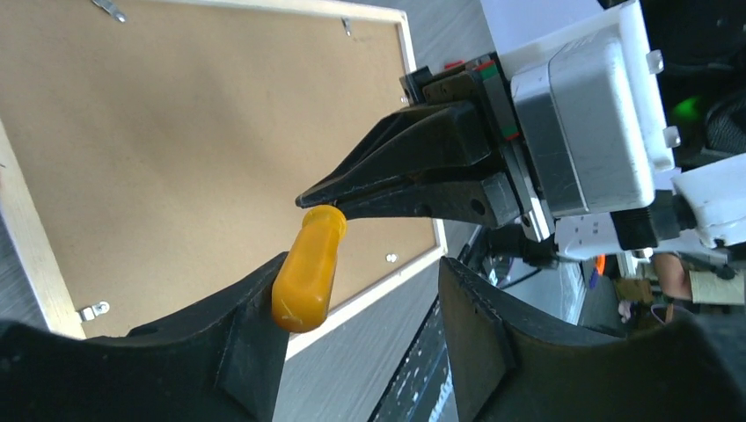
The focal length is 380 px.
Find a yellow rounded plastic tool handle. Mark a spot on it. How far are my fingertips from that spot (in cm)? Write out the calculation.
Where the fingertips would meet: pixel (366, 259), depth ≈ 14.9 cm
Yellow rounded plastic tool handle: pixel (302, 289), depth ≈ 10.7 cm
Ahead = object depth − fingertip depth = 10.7 − 14.9 = -4.2 cm
Right of the fingertips ≈ -1.7 cm
Down from the fingertips ≈ 0.4 cm
Distance = √(ahead² + right² + down²) = √((-4.2)² + (-1.7)² + 0.4²) = 4.5 cm
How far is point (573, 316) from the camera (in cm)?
105.7
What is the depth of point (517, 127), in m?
0.145
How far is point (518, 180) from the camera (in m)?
0.147
